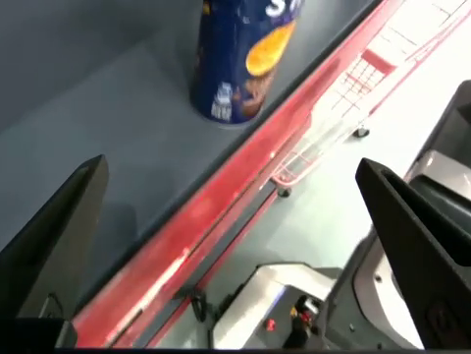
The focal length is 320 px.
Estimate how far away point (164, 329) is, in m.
0.975
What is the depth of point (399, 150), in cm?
151.7
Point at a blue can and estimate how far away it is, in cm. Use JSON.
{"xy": [246, 26], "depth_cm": 19.4}
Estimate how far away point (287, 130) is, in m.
0.318
